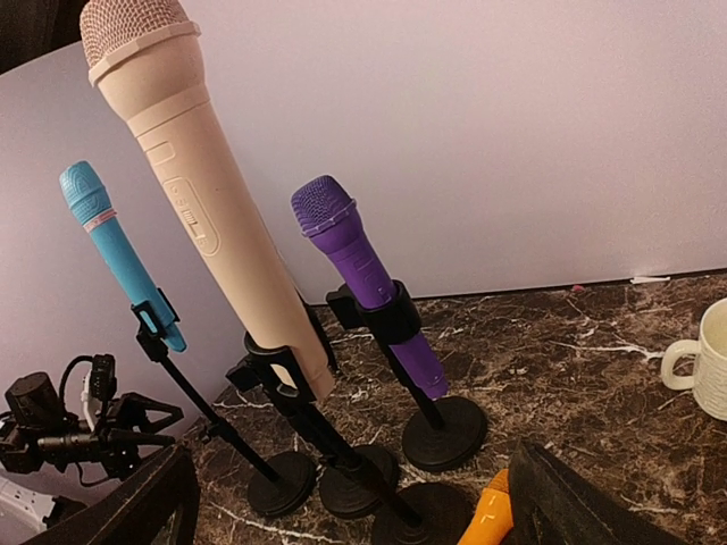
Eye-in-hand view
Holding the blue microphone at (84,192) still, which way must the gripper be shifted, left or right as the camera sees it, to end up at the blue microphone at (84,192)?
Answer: left
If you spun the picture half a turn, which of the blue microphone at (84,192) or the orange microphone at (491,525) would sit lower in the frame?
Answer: the blue microphone
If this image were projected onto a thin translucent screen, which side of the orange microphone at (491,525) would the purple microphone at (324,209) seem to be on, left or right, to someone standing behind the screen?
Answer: right
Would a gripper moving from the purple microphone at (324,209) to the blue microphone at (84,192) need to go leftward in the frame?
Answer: yes
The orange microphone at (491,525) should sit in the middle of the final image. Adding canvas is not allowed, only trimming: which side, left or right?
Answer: left
